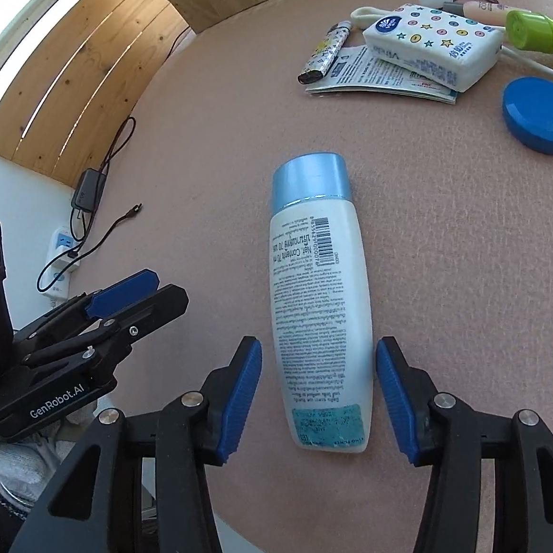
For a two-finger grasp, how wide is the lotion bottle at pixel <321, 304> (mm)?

45

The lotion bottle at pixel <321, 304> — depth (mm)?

120

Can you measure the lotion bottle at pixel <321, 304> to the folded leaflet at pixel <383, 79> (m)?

0.146

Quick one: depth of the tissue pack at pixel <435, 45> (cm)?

11.6

